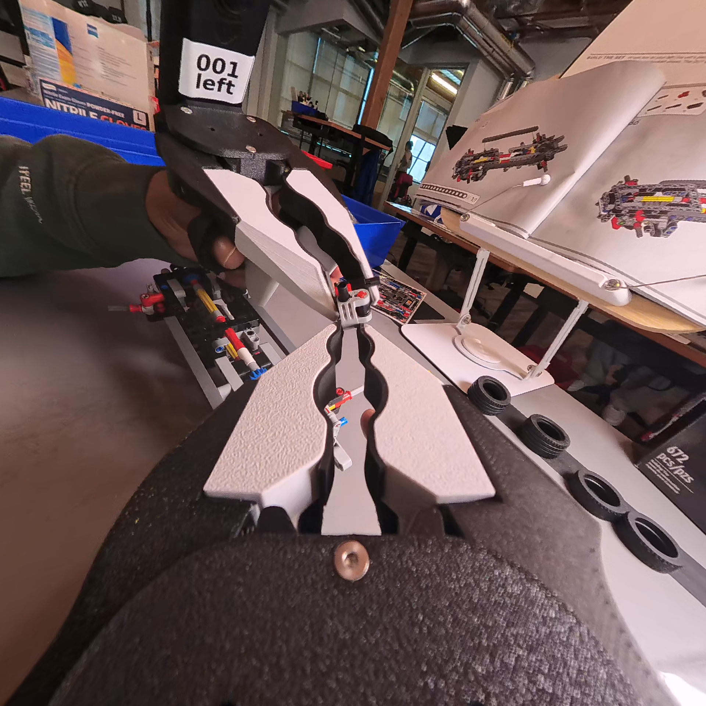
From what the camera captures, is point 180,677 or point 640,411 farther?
point 640,411

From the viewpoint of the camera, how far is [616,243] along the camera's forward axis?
0.923 ft

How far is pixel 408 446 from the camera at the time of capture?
74mm

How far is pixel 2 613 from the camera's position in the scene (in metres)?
0.12

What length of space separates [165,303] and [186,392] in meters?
0.07

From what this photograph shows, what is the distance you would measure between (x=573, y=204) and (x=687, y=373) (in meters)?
1.34

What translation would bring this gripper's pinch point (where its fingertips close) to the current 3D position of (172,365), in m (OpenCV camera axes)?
(-0.151, 0.025, 0.095)

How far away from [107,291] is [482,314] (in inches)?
103.34

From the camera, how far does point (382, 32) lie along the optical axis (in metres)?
4.49

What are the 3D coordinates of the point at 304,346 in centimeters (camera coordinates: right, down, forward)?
(-1.9, -0.3, 11.3)

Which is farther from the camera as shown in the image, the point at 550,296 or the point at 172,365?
the point at 550,296

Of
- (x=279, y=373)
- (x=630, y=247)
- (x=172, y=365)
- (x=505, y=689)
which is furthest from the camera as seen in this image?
(x=630, y=247)

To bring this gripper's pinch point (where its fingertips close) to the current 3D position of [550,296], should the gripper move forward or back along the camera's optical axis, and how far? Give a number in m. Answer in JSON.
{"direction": "forward", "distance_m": 1.305}

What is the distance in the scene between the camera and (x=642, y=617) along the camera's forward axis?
0.649ft

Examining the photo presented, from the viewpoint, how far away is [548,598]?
0.04 metres

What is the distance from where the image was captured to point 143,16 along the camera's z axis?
4.39 meters

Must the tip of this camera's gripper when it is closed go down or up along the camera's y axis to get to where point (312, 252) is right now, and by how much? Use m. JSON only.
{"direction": "up", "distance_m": 0.050}

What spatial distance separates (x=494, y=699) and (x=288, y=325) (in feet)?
1.12

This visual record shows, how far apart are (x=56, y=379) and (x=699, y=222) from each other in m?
0.52

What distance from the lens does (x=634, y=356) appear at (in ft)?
4.12

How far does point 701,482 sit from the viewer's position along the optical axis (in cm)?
29.2

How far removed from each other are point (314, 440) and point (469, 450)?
0.04m

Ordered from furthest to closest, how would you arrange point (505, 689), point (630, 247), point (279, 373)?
point (630, 247)
point (279, 373)
point (505, 689)

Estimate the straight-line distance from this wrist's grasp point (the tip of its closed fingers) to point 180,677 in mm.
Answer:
129

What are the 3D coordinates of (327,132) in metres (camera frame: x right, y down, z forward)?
(-0.269, -2.288, 3.079)

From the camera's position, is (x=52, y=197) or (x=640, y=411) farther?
(x=640, y=411)

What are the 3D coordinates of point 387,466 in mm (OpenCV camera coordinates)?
(8, 27, 70)
